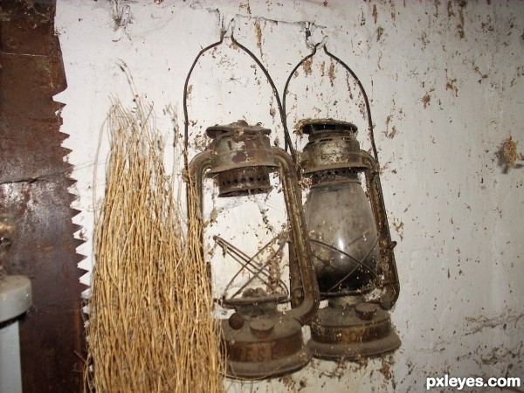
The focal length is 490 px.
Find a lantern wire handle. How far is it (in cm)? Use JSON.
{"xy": [265, 73], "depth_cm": 66.7}
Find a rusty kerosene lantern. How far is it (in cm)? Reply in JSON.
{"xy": [253, 306], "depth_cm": 54.6}
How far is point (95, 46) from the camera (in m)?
0.59
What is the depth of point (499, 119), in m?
0.86
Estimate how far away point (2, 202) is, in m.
0.54
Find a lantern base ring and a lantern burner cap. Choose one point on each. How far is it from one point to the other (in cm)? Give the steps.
Lantern base ring: pixel (352, 333), depth: about 56.8 cm
Lantern burner cap: pixel (236, 129), depth: about 55.9 cm
Gap across the image: about 27.3 cm
Depth gap = 56.8 - 55.9 = 0.9 cm
Total distance = sqrt(gap across the image^2 + depth gap^2) = sqrt(27.3^2 + 0.9^2) = 27.3 cm
